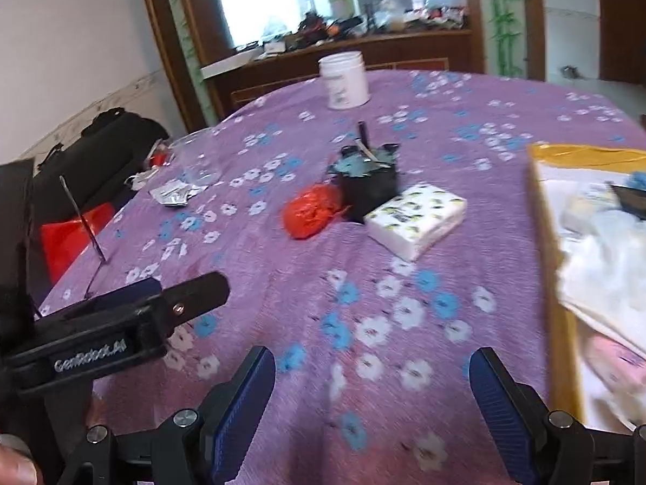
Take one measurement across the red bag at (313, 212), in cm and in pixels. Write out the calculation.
Physical size ≈ 4.2 cm
Edge pixels: (298, 193), (325, 228)
Size in pixels = √((325 − 298)² + (228 − 193)²) = 44 px
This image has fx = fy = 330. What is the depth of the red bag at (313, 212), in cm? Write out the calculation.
Depth = focal length × physical size / size in pixels = 330 × 4.2 / 44 = 31.5 cm
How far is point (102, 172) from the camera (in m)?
1.028
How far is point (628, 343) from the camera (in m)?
0.144
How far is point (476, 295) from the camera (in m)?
0.228
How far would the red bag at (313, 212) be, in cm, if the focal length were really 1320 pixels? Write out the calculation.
Depth = focal length × physical size / size in pixels = 1320 × 4.2 / 44 = 126.0 cm
